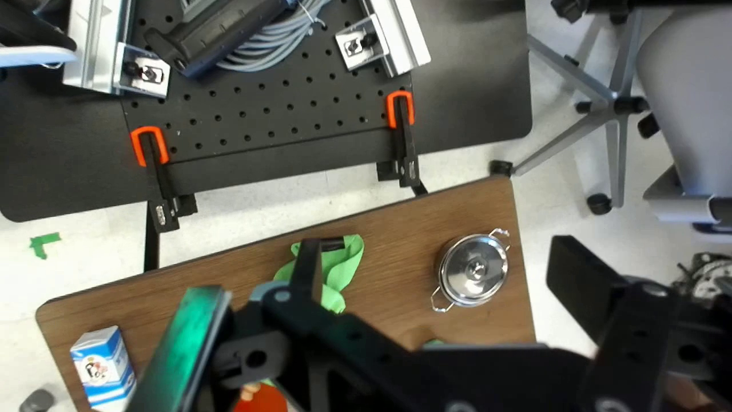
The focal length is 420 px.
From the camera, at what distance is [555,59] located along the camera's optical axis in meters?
1.012

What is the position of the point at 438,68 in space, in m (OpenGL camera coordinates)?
(0.081, 0.158, -0.477)

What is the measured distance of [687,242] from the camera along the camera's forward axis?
4.693ft

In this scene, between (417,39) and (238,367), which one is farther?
(417,39)

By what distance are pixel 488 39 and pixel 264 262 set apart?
38.3cm

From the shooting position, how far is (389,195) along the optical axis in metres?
1.210

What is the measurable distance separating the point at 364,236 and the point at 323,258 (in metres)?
0.061

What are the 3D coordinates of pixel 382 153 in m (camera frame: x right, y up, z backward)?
(0.017, 0.063, -0.485)

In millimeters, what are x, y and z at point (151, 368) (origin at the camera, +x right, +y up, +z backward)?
(-45, -33, -87)

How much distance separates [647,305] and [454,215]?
461mm

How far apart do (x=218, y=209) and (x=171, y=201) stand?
726mm

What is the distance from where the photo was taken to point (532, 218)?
4.251ft

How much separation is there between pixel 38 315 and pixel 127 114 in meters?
0.272

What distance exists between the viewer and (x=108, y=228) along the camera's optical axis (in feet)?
3.630

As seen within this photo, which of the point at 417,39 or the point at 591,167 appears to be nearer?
the point at 417,39

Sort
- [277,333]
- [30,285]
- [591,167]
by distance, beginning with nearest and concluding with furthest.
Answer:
[277,333] < [30,285] < [591,167]

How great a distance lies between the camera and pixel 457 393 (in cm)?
7.2

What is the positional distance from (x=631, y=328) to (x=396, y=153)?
403mm

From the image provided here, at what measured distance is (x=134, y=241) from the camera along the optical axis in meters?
1.123

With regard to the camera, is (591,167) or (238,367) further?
(591,167)

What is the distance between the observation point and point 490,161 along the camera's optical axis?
1.230 meters

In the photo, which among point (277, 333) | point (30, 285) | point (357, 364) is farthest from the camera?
point (30, 285)

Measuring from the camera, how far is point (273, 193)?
1.154 m
